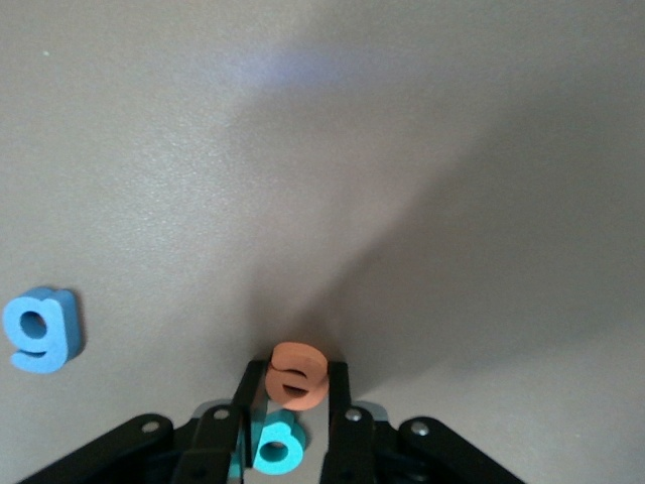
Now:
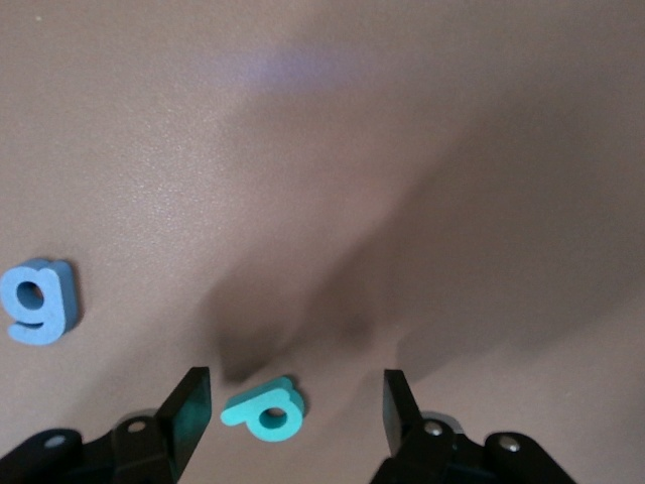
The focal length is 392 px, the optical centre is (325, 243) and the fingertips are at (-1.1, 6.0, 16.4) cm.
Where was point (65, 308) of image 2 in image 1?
[67, 337]
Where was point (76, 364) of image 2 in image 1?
[78, 391]
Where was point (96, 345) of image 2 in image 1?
[98, 372]
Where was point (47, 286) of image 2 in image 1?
[50, 316]
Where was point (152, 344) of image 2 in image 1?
[154, 372]
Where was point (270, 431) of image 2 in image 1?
[270, 464]
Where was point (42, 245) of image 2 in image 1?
[46, 274]
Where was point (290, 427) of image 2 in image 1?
[291, 460]
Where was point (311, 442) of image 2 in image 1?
[312, 475]
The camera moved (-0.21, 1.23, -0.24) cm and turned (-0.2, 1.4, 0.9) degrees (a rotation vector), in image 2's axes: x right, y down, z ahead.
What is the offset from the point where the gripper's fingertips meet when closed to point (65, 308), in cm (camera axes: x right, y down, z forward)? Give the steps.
Same point in image 1: (67, 337)
Lens distortion: small
With the camera's turn undone = (67, 337) rotated by (0.2, -1.4, -0.9) degrees = (55, 341)
Parallax in y = 341 - 308 = 33 px
Pixels from centre = 341 - 243 = 98 px
Depth = (focal length * move down - pixels from centre * move ahead) / parallax = (392 * 1.23 - 98 * (-0.24)) / 33 = (482.16 - (-23.52)) / 33 = 505.68 / 33 = 15.3 cm
Right of the camera ≈ -10.3 cm
Down from the camera ≈ 2.6 cm
From the fingertips = (right, down, depth) - fingertips = (-10.3, 2.6, 15.3) - (-1.1, 6.0, 16.4) = (-9.2, -3.4, -1.1) cm
Between the fingers? no
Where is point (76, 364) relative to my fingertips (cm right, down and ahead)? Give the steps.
Same point in image 1: (78, 391)
Lens distortion: small
With the camera's turn undone = (78, 391) rotated by (0.2, -1.4, -0.9) degrees = (67, 396)
Parallax in y = 396 - 364 = 32 px
Pixels from centre = 396 - 243 = 153 px
Depth = (focal length * move down - pixels from centre * move ahead) / parallax = (392 * 1.23 - 153 * (-0.24)) / 32 = (482.16 - (-36.72)) / 32 = 518.88 / 32 = 16.2 cm
Right of the camera = (x - centre x) * depth / focal length = (76 - 325) * 16.2 / 392 = -10.3 cm
Down from the camera = (y - centre y) * depth / focal length = (364 - 243) * 16.2 / 392 = 5.0 cm
From the fingertips = (right, down, depth) - fingertips = (-10.3, 5.0, 16.2) - (-1.1, 6.0, 16.4) = (-9.2, -1.0, -0.2) cm
Between the fingers? no
